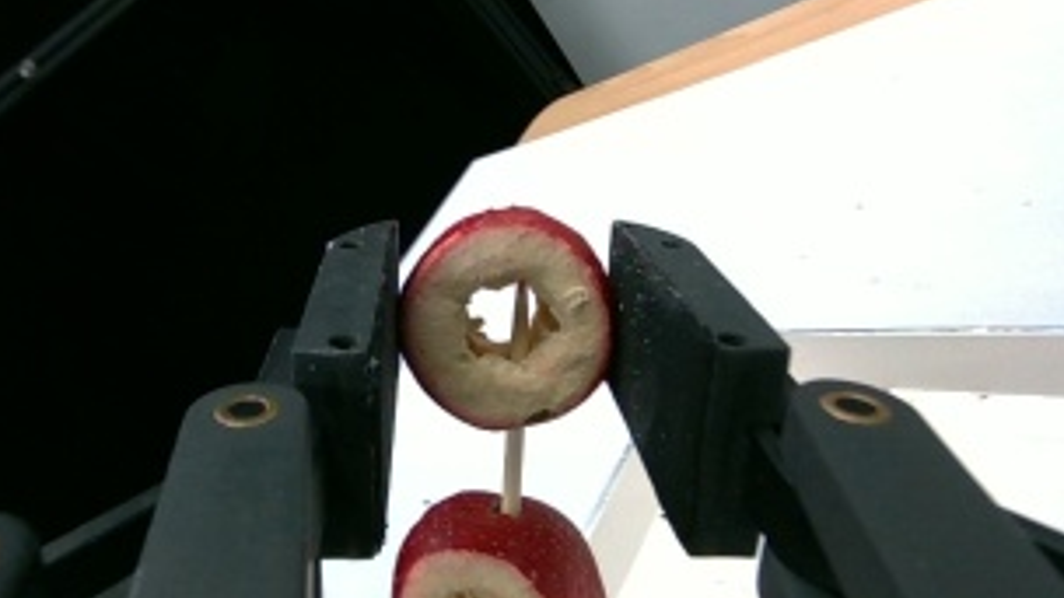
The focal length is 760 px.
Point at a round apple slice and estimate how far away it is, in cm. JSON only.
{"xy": [505, 386], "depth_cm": 8.6}
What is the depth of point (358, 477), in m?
0.073
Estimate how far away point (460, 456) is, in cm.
35.0
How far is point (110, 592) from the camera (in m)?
0.061
